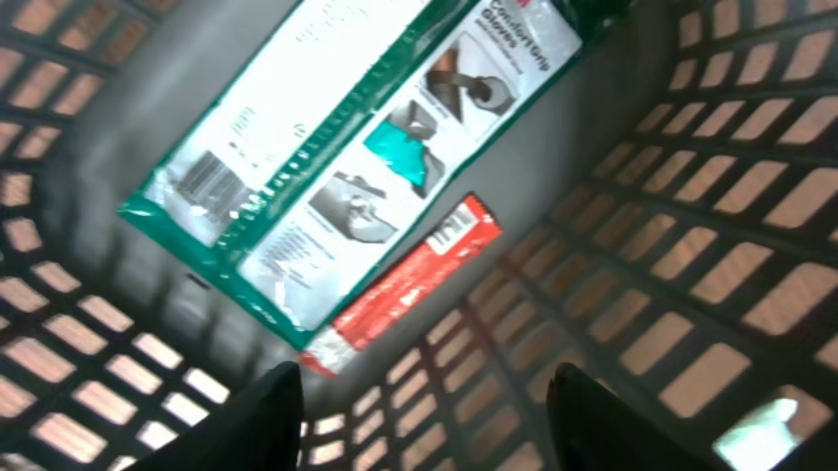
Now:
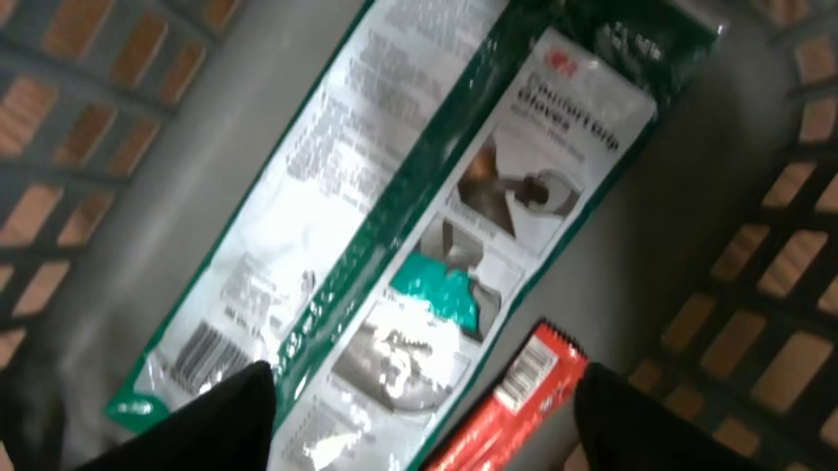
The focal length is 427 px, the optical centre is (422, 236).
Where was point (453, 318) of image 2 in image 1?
[407, 176]
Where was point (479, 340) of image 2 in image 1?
[423, 196]
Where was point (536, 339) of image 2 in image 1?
[464, 205]
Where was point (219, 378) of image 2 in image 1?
[219, 197]
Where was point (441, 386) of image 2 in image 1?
[390, 226]
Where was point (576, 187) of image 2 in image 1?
[512, 94]
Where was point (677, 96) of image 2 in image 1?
[597, 41]
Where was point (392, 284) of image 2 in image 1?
[364, 143]
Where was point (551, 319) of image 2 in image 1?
[478, 193]
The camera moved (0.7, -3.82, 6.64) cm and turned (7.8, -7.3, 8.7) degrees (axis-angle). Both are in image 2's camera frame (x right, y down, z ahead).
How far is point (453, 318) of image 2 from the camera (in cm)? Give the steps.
Same point in image 1: (407, 176)
Lens distortion: small
Corrected for the turn = (407, 176) rotated by (-7.8, 7.3, -8.7) degrees = (457, 233)
Disparity in y = 233 − 318 = -85 px
Pixels from centre = 233 − 236 = -3 px
Depth = (focal length × move down − pixels from centre × move ahead) / disparity = (427 × (-3.82) − (-3) × 6.64) / (-85) = (-1631.14 − (-19.92)) / (-85) = -1611.22 / (-85) = 19.0 cm
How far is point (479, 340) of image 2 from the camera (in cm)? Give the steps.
Same point in image 1: (423, 196)
Lens distortion: small
Corrected for the turn = (423, 196) rotated by (-7.8, 7.3, -8.7) degrees = (476, 250)
Disparity in y = 250 − 340 = -90 px
Pixels from centre = 250 − 236 = 14 px
Depth = (focal length × move down − pixels from centre × move ahead) / disparity = (427 × (-3.82) − 14 × 6.64) / (-90) = (-1631.14 − 92.96) / (-90) = -1724.1 / (-90) = 19.2 cm
